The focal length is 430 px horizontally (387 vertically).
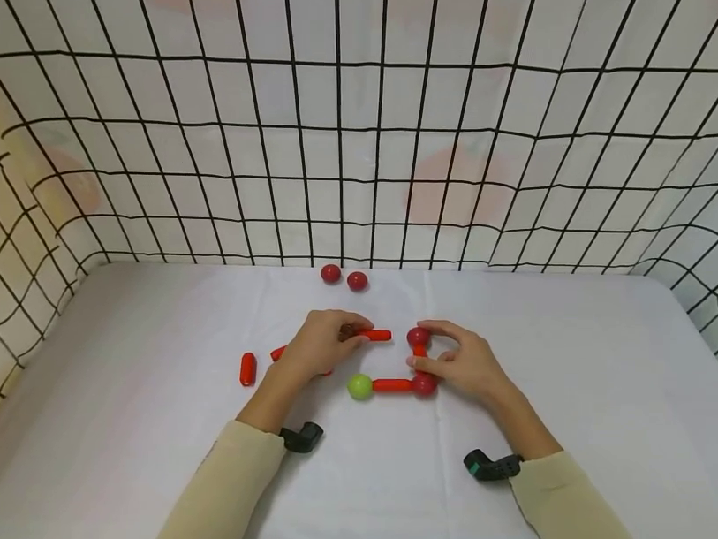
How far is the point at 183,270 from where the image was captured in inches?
29.38

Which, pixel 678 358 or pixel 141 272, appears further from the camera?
pixel 141 272

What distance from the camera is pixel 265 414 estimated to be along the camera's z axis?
18.24 inches

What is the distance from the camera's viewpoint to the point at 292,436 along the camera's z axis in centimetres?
48.7

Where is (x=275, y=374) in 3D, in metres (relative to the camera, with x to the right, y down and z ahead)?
(-0.099, 0.138, 0.497)

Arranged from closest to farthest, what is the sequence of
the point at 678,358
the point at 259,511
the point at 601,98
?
the point at 259,511
the point at 601,98
the point at 678,358

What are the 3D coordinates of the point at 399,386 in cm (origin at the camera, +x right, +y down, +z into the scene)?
(5.5, 17.5, 57.0)

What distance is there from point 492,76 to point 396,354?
42.4 centimetres

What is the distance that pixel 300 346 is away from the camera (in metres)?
0.521

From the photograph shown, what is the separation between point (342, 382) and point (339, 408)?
0.137 feet

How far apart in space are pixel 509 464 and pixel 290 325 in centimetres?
36.1

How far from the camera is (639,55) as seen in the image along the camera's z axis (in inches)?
19.25

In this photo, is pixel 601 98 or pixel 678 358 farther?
pixel 678 358

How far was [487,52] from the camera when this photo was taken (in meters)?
0.493

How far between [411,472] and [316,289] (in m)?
0.343

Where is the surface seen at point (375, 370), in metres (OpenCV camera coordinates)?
(0.024, 0.162, 0.605)

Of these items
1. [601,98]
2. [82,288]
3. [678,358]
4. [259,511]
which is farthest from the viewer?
[82,288]

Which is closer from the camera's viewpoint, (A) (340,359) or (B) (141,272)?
(A) (340,359)

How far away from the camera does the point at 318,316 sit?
21.94 inches

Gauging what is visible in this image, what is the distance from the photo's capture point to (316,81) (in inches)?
20.49

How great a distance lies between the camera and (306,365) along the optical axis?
509 millimetres

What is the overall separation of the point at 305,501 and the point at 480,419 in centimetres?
24.3

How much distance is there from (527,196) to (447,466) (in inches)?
16.63
